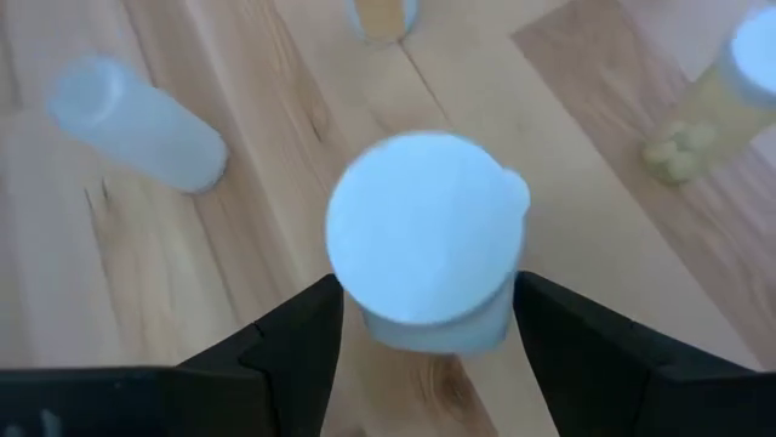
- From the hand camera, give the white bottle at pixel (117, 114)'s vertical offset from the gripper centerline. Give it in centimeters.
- 4.5 centimeters up
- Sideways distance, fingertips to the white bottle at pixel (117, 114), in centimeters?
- 10.4 centimeters to the left
